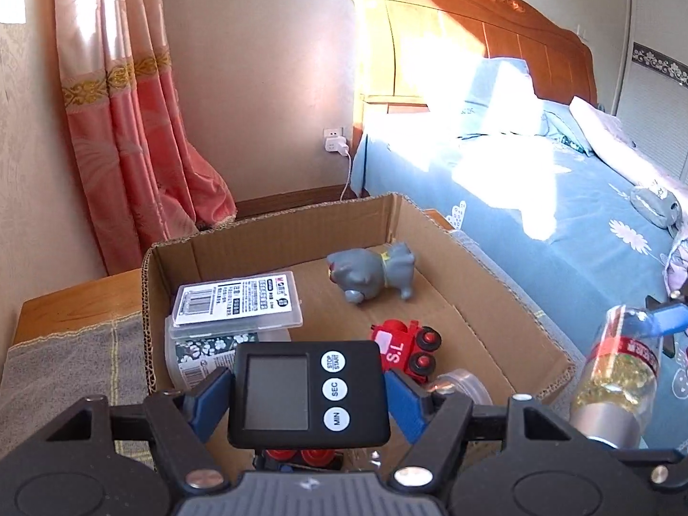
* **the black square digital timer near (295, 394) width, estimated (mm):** 63
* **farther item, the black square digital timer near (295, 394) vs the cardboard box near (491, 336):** cardboard box
